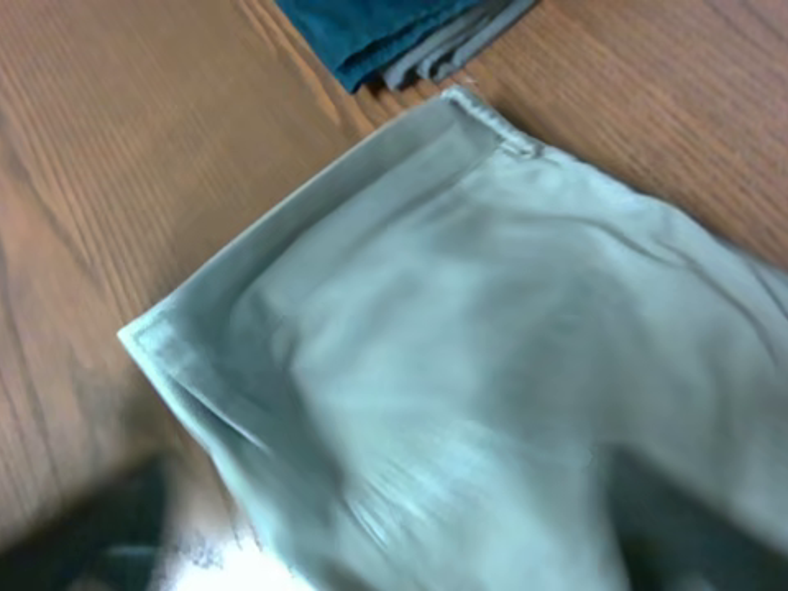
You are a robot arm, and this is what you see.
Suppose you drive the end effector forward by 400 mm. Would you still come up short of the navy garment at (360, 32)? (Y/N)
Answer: N
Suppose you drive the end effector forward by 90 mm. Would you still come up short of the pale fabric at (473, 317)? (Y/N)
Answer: Y
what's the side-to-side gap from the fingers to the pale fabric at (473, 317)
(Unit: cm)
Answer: 4.4 cm right
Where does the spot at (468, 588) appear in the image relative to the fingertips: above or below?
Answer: below
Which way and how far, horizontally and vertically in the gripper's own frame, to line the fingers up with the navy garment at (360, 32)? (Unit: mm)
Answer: 15 mm left, then 81 mm up
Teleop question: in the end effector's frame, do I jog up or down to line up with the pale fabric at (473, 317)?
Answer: down
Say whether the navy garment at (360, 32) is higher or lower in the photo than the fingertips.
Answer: higher
